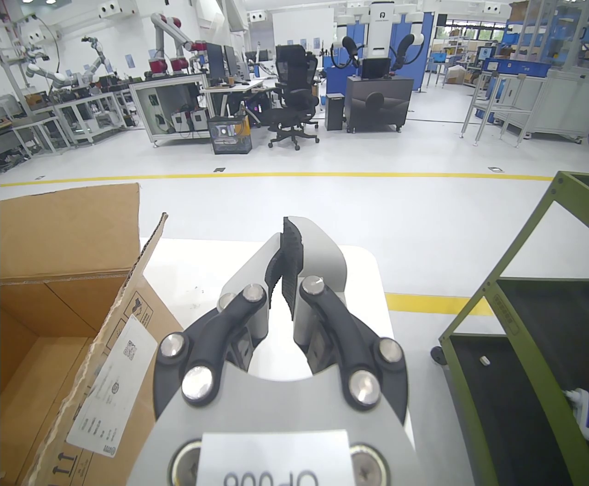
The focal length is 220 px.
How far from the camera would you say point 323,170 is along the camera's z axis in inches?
88.10

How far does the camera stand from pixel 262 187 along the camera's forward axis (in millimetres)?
2061

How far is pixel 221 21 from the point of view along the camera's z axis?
4.281 metres

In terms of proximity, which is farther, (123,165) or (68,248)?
(123,165)

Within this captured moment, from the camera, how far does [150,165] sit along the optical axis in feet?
8.979

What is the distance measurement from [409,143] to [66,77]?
5939mm

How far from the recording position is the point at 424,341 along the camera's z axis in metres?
0.958

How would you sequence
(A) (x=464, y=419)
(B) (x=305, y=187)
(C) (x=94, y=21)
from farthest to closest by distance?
1. (C) (x=94, y=21)
2. (B) (x=305, y=187)
3. (A) (x=464, y=419)

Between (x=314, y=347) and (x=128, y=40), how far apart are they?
726.1cm

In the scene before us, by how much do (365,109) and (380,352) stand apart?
3491 millimetres

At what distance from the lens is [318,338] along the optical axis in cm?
8.3

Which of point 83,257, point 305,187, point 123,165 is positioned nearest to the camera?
point 83,257

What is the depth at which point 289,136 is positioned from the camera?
3049 mm

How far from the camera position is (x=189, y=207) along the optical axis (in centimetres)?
187.7

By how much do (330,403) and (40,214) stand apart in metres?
0.460

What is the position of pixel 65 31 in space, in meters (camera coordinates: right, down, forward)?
(-4.942, -4.682, 4.307)

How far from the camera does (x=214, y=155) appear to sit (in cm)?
281.1

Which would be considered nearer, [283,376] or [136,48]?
[283,376]

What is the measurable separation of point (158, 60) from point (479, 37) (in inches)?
274.33

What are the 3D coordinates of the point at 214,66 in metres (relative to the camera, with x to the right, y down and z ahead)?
(-0.823, -2.015, 2.520)

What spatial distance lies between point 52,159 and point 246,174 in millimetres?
3750

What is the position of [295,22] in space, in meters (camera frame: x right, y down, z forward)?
(0.244, -4.564, 4.403)

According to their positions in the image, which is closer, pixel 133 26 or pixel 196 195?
pixel 196 195
